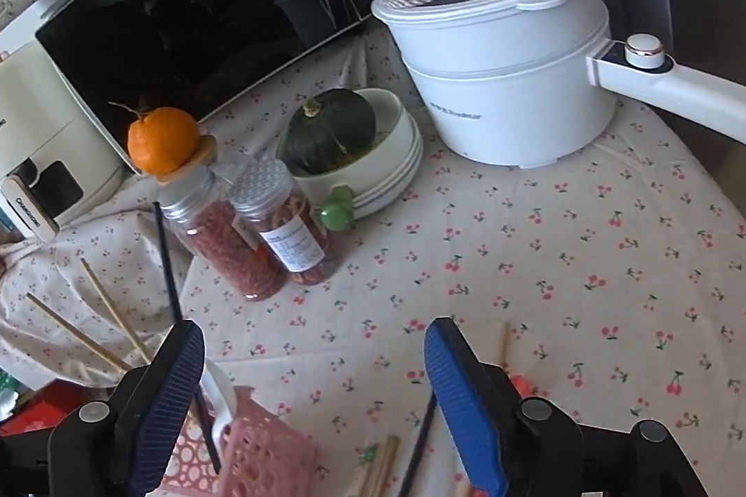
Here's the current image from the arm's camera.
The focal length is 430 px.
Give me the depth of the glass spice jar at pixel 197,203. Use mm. 361 millimetres.
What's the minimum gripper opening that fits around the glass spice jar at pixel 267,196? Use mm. 51 millimetres.
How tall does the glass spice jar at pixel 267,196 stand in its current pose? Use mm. 118 millimetres.
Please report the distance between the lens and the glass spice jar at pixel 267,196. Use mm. 353 millimetres.
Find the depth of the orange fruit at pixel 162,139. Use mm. 426 millimetres.
